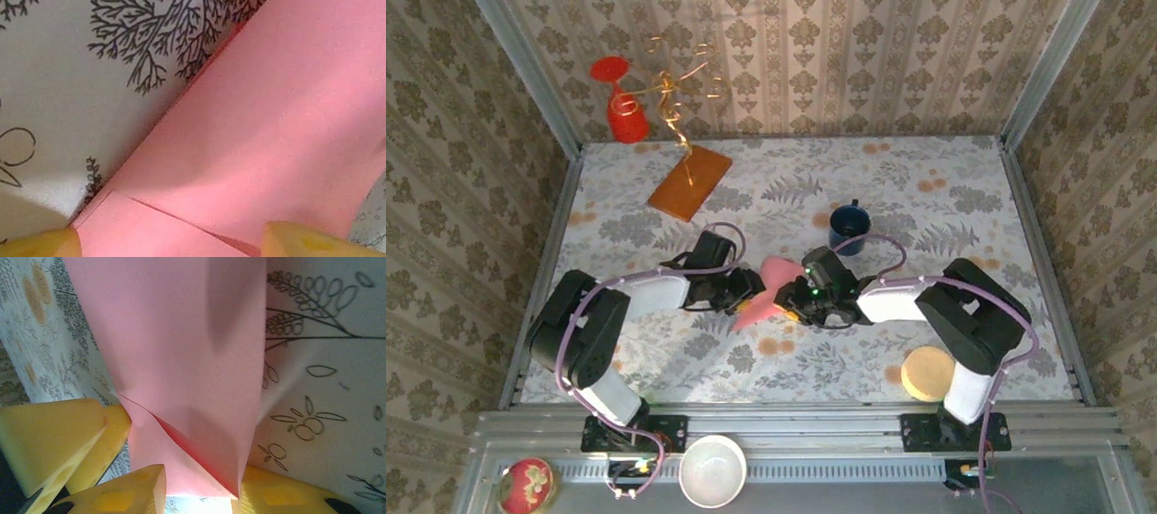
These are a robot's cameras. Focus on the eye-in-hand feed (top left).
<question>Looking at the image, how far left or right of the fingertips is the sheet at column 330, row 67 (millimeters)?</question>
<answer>40 millimeters to the right, more or less.</answer>
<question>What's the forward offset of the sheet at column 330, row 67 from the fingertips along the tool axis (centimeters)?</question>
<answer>3.3 centimeters from the fingertips.</answer>
